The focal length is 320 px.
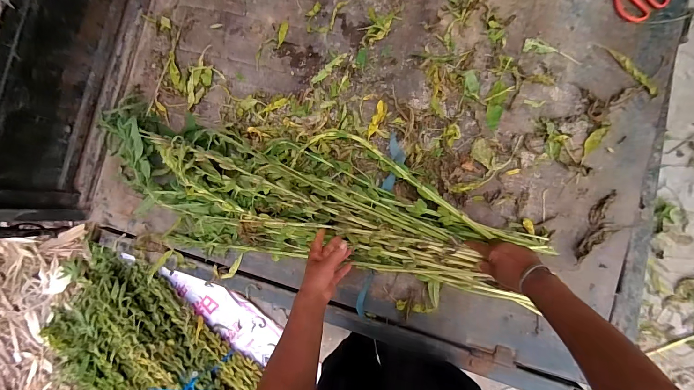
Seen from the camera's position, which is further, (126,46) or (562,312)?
(126,46)

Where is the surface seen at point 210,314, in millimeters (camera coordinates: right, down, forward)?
(-549, 480, 1279)

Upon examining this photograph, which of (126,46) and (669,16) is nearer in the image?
(669,16)

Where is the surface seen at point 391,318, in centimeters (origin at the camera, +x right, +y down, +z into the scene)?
(9.9, 27.6, 71.0)

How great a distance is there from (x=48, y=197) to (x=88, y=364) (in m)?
0.78

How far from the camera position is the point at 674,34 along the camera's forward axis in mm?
673

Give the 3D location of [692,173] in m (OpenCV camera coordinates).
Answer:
(1.239, -0.076, 1.143)

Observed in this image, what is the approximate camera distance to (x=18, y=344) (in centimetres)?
131.4

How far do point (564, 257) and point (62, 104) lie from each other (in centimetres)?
116.5

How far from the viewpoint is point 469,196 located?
0.71 m

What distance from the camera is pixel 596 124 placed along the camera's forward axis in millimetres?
680

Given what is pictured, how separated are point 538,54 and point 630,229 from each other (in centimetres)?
42.4

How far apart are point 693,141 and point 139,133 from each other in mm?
1799

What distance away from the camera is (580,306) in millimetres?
418

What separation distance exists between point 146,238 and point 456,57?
86.7 centimetres

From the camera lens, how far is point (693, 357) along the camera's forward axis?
1.11 m

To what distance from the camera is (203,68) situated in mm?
811

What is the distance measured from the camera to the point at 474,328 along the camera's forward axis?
68.1 centimetres

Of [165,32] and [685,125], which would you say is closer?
[165,32]

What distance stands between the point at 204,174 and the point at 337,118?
13.28 inches

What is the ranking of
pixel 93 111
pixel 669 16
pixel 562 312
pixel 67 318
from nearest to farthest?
pixel 562 312, pixel 669 16, pixel 93 111, pixel 67 318

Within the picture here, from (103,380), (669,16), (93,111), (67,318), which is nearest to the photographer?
(669,16)

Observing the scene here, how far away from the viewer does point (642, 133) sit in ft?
2.19
